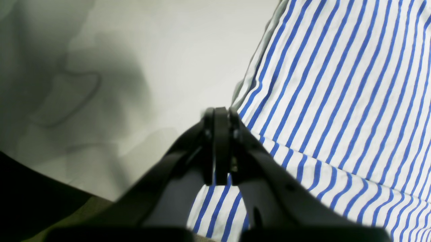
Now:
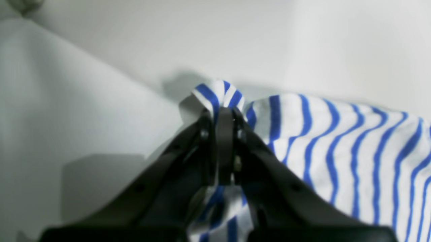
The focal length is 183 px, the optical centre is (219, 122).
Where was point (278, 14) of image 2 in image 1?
out of view
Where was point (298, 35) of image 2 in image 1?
out of view
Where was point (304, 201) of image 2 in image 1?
on the gripper
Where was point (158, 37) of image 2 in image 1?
out of view
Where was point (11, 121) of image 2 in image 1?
out of view
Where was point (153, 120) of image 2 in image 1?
out of view
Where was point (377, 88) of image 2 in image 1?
out of view
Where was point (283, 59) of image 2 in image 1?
out of view
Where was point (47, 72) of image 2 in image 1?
out of view
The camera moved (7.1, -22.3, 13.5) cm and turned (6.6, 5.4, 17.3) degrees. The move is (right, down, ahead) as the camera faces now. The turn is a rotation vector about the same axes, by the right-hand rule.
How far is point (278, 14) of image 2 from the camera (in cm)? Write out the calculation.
In image 1: out of view, so can't triangulate
Depth by eye ≈ 14.6 cm
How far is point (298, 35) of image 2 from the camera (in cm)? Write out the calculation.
In image 1: out of view, so can't triangulate
Depth by eye ≈ 14.6 cm
